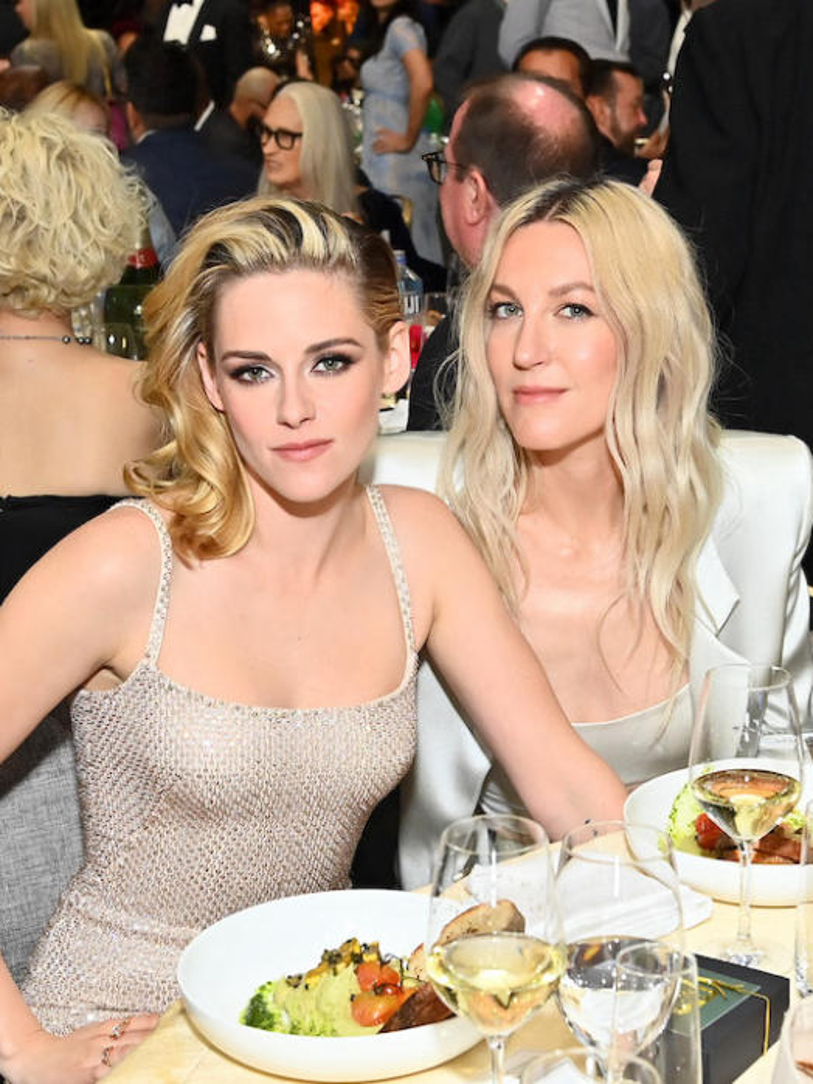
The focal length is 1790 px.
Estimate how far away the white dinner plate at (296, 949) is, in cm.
147.9
